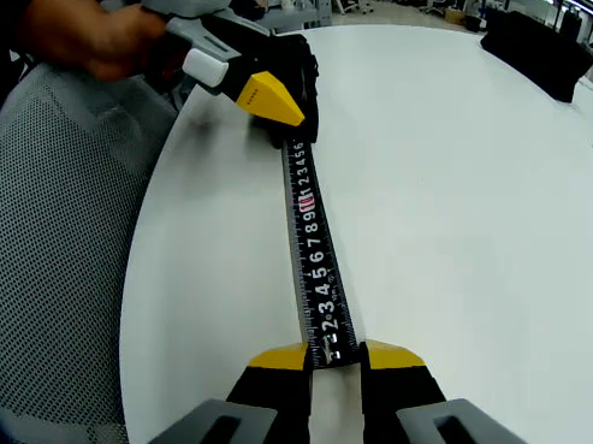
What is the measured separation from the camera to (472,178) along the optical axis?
0.166 metres

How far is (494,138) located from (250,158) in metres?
0.237

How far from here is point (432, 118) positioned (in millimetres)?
212

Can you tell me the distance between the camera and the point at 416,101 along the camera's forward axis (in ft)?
0.755

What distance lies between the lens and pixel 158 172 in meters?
0.232

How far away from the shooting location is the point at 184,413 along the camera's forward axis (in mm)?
112

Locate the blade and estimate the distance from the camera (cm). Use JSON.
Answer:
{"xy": [310, 234], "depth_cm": 15.0}

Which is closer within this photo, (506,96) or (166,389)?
(166,389)

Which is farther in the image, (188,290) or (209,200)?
(209,200)

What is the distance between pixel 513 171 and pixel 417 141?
0.095m

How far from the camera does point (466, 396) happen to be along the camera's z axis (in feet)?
0.299

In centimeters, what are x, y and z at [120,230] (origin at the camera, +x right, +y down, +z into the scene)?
(-17.5, 0.8, 21.0)

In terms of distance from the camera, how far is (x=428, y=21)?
2640 millimetres

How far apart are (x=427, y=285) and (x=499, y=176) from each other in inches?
4.94

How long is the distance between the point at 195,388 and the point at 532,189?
0.296m

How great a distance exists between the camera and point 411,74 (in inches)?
10.55

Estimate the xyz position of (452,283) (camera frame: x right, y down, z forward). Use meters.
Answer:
(0.092, 0.037, 0.128)

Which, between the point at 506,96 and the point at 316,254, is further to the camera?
the point at 506,96
